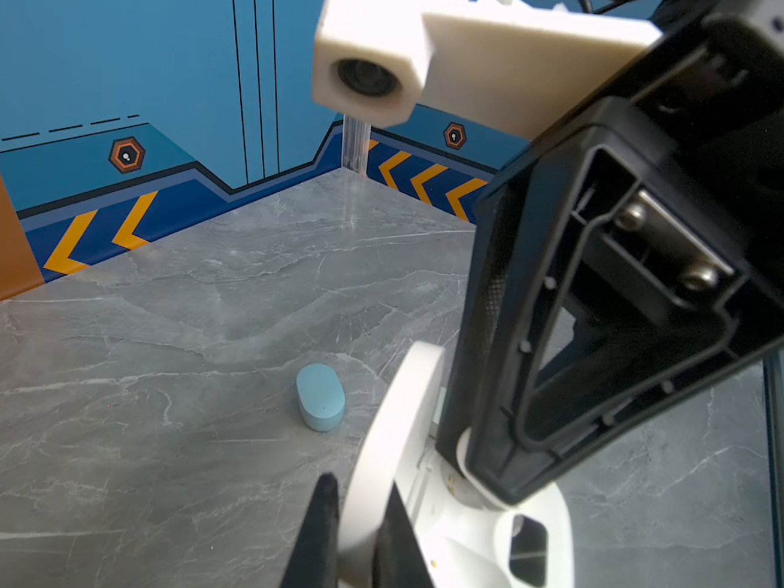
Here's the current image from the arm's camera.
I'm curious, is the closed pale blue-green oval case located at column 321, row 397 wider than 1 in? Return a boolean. True
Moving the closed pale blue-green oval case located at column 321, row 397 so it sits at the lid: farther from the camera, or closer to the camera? closer
